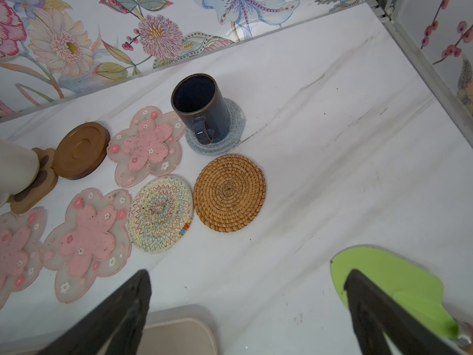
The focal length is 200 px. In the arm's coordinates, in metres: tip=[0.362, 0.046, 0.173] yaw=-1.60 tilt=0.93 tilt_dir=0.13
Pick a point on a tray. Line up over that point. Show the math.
Tray: at (181, 335)
Where the gripper would land: (271, 274)
Offset right in the picture: about -0.106 m
Offset up in the picture: about -0.059 m
Picture right, in the arm's axes = (cos(yaw), sin(yaw)) = (cos(-1.60), sin(-1.60)) = (-0.029, -1.000)
Picture up, in the arm's axes = (-sin(yaw), cos(yaw)) = (1.000, -0.029)
Move = offset right * picture right + offset up * picture up = -0.106 * (-0.029, -1.000) + (-0.059) * (1.000, -0.029) = (-0.056, 0.108) m
Goal = tip + move = (0.362, 0.046) + (-0.056, 0.108) = (0.306, 0.154) m
Distance to move = sqrt((-0.056)^2 + 0.108^2) = 0.122 m
Lined up before the move (within 0.02 m)? 0.122 >= 0.02, so no
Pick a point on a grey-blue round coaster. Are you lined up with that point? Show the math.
Grey-blue round coaster: at (233, 135)
Where the gripper would land: (271, 274)
Offset right in the picture: about -0.047 m
Offset up in the picture: about 0.185 m
Picture right, in the arm's axes = (cos(yaw), sin(yaw)) = (cos(-1.60), sin(-1.60)) = (-0.029, -1.000)
Picture up, in the arm's axes = (-sin(yaw), cos(yaw)) = (1.000, -0.029)
Move = offset right * picture right + offset up * picture up = -0.047 * (-0.029, -1.000) + 0.185 * (1.000, -0.029) = (0.186, 0.042) m
Goal = tip + move = (0.362, 0.046) + (0.186, 0.042) = (0.548, 0.088) m
Distance to move = sqrt(0.186^2 + 0.042^2) = 0.191 m
Lined up (within 0.02 m)? 0.191 >= 0.02, so no
